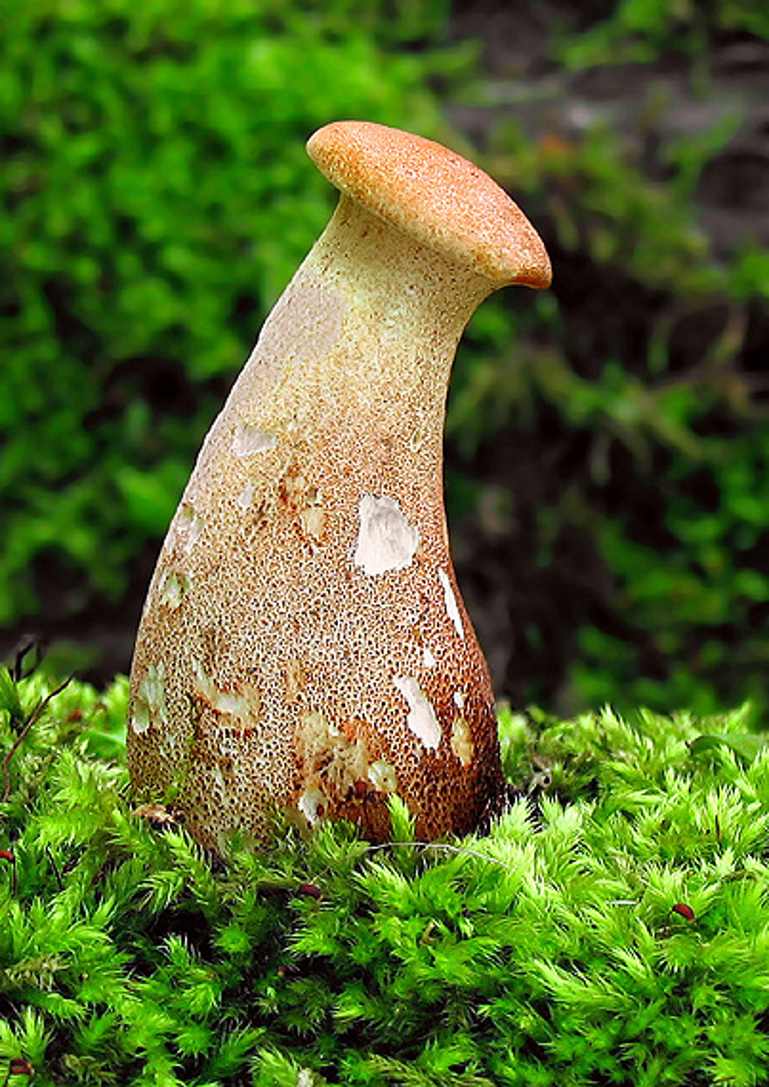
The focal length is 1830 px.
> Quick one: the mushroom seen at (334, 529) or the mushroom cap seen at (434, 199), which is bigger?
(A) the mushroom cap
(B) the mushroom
B
